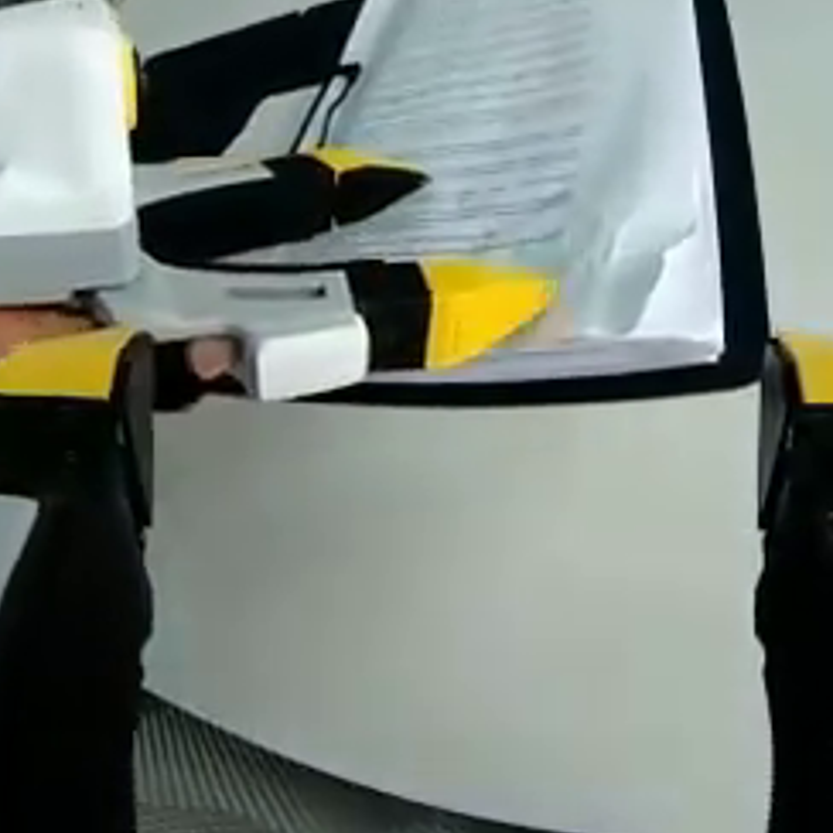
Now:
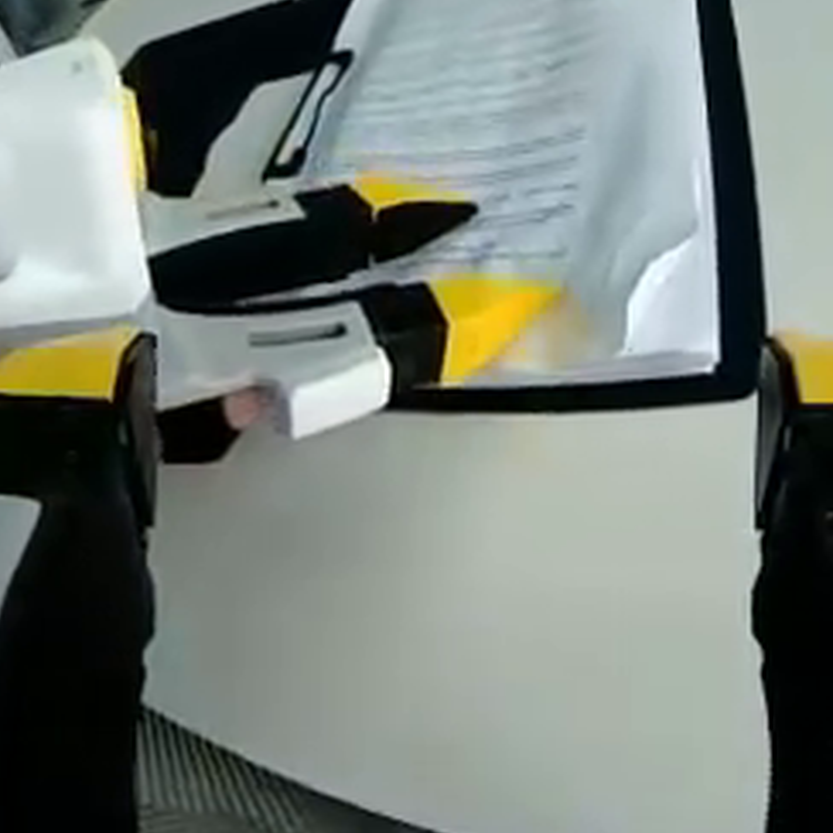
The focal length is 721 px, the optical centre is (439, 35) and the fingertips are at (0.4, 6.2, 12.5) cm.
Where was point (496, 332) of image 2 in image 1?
[489, 314]
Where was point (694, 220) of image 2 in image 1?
[693, 217]
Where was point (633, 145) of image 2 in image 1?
[630, 143]
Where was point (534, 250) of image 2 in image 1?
[531, 238]
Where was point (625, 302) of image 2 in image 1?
[623, 290]
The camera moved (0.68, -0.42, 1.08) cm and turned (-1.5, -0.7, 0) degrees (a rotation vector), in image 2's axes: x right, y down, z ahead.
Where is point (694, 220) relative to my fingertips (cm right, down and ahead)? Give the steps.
In image 1: (693, 217)
Lens distortion: significant, but it mostly cancels in the depth
Corrected for the turn = (693, 217) rotated by (1.5, 0.7, 0) degrees = (701, 198)
Shift in y = 198 - 220 = -22 px
Pixels from centre = 198 - 35 = 163 px
Depth = (focal length × move down - pixels from centre × move ahead) / shift = (721 × (-0.42) - 163 × 1.08) / (-22) = (-302.82 - 176.04) / (-22) = -478.86 / (-22) = 21.8 cm
Right of the camera ≈ 8.3 cm
Down from the camera ≈ 6.0 cm
From the fingertips = (right, down, depth) - fingertips = (8.3, 6.0, 21.8) - (0.4, 6.2, 12.5) = (7.9, -0.2, 9.3) cm
Would the fingertips close on that exact spot? no
